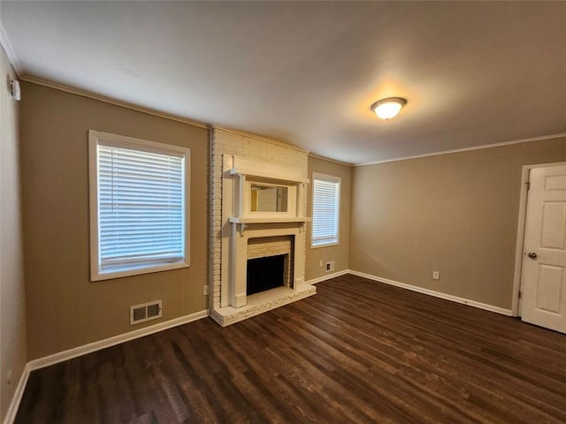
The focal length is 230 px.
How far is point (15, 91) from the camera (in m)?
1.660
